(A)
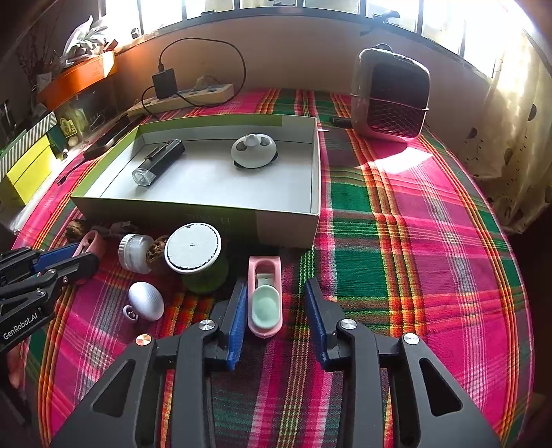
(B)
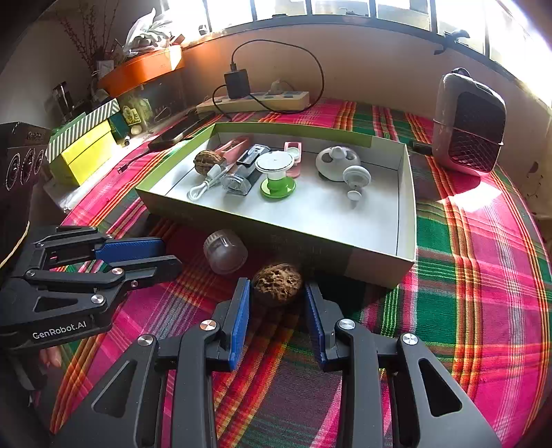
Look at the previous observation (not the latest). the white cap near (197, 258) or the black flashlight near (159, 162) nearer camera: the white cap
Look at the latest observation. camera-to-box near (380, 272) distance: 115 millimeters
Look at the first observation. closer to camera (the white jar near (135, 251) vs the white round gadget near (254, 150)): the white jar
